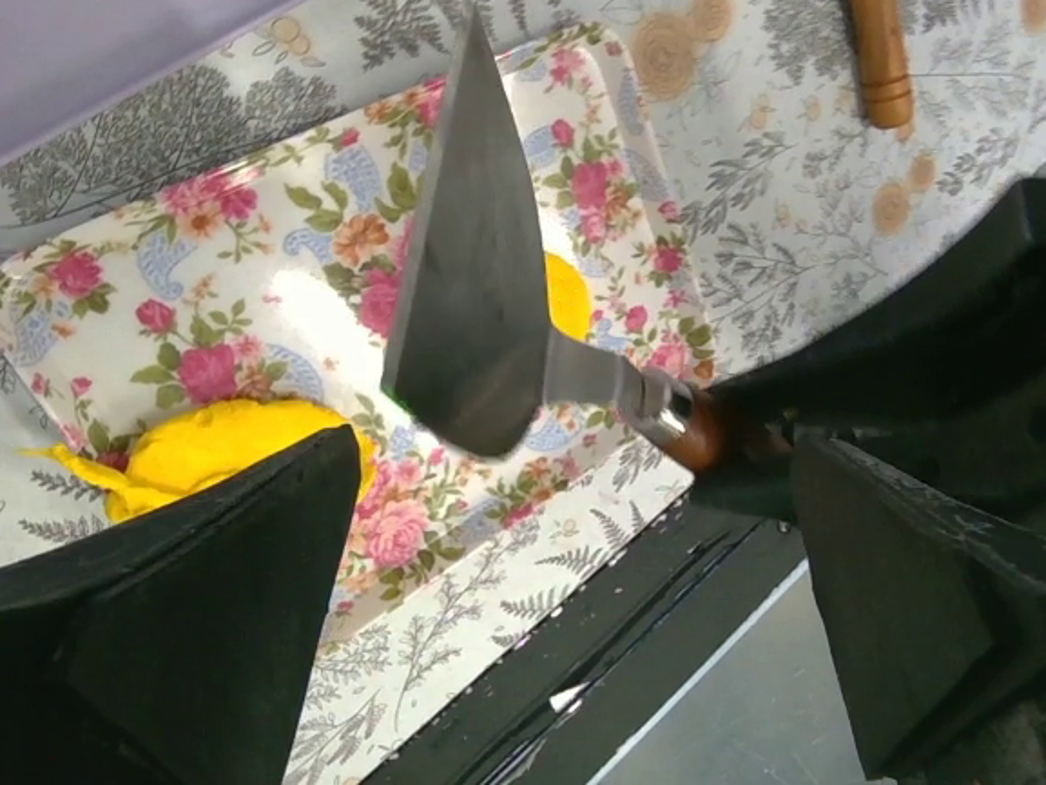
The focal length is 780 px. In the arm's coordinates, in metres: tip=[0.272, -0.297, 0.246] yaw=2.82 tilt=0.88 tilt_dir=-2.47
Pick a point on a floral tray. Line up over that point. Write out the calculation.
Floral tray: at (213, 296)
Where the gripper would land: (507, 424)
Offset right in the picture ≈ -0.030 m
Offset up in the picture ≈ 0.014 m
Picture right, in the arm's axes = (cos(yaw), sin(yaw)) = (cos(2.82), sin(2.82)) = (-0.949, 0.316)
Picture up, in the arm's axes = (-sin(yaw), cos(yaw)) = (-0.316, -0.949)
Move = offset right × picture right + offset up × picture up = -0.030 × (-0.949, 0.316) + 0.014 × (-0.316, -0.949) = (0.024, -0.023) m
New position = tip + move = (0.272, -0.297) + (0.024, -0.023) = (0.296, -0.320) m
Length of the move = √(0.024² + (-0.023)²) = 0.033 m
Lined up before moving (within 0.02 m)? 0.033 ≥ 0.02, so no
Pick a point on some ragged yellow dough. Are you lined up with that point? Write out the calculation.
Ragged yellow dough: at (218, 439)
Where the gripper would land: (507, 424)
Offset right in the picture ≈ -0.034 m
Offset up in the picture ≈ -0.044 m
Picture right, in the arm's axes = (cos(yaw), sin(yaw)) = (cos(2.82), sin(2.82)) = (-0.949, 0.316)
Picture up, in the arm's axes = (-sin(yaw), cos(yaw)) = (-0.316, -0.949)
Move = offset right × picture right + offset up × picture up = -0.034 × (-0.949, 0.316) + (-0.044) × (-0.316, -0.949) = (0.046, 0.031) m
New position = tip + move = (0.272, -0.297) + (0.046, 0.031) = (0.318, -0.266) m
Length of the move = √(0.046² + 0.031²) = 0.055 m
Lined up (within 0.02 m)? 0.055 ≥ 0.02, so no
